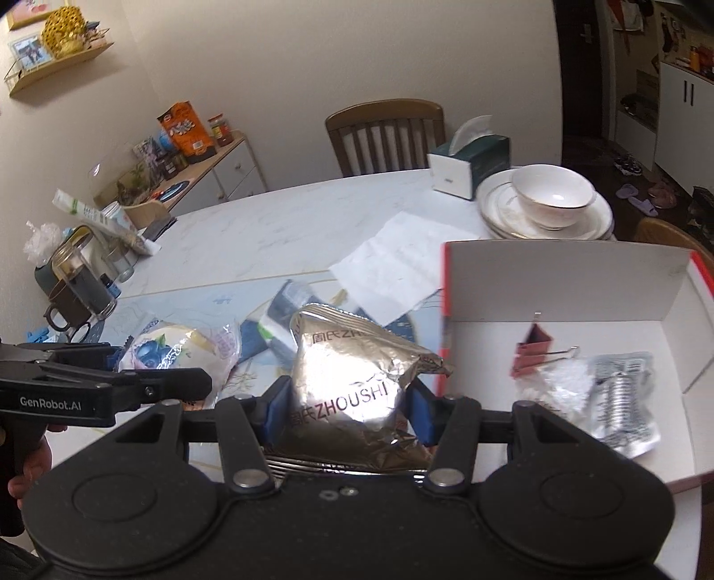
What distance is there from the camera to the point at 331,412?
0.12m

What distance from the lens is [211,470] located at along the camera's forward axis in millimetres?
278

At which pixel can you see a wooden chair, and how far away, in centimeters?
(388, 134), 115.0 centimeters

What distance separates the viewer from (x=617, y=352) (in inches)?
10.35

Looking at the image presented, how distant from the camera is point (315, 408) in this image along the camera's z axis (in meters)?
0.12

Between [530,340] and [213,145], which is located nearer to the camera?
[530,340]

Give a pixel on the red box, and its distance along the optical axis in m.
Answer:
[580,286], 0.271 m

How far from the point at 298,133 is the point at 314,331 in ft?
4.22

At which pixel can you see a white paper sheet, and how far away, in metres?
[402,263], 0.437 metres

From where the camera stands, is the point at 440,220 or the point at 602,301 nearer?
the point at 602,301

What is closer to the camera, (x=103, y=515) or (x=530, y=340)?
(x=103, y=515)

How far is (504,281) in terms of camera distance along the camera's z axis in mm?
293

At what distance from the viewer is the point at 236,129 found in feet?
3.96

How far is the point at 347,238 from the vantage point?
0.52 metres

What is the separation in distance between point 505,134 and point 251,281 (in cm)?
113.5

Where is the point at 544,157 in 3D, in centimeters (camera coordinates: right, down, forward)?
(79.4, -60.1, 109.3)

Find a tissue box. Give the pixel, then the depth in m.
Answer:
[469,165], 0.461 m

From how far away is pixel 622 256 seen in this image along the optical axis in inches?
9.14

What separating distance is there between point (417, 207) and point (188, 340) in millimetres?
449

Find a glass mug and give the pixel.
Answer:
[80, 286]

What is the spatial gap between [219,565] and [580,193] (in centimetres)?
47.3

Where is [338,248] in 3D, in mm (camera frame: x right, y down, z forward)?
(-16, -86, 503)

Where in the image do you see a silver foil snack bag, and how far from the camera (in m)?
(357, 379), 0.125 m
